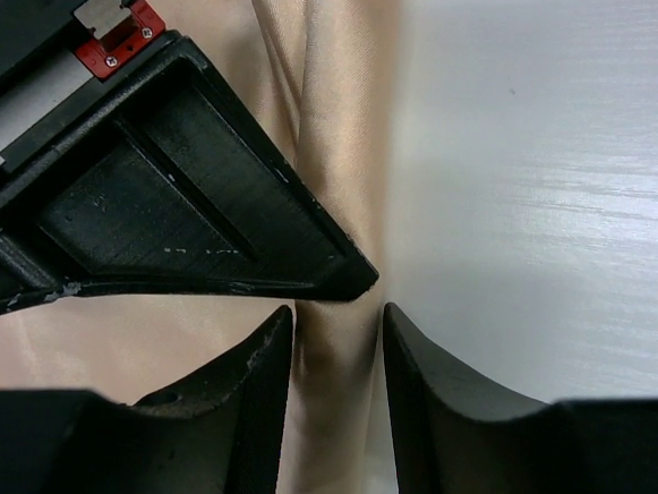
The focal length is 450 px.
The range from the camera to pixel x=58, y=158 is 3.9 inches.
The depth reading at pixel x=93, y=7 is 3.7 inches.
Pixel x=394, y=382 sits 4.8 inches from the camera.
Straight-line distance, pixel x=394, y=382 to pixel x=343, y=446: 1.8 inches.
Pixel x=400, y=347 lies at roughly 4.4 inches from the camera.
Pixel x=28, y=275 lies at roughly 4.2 inches from the camera.
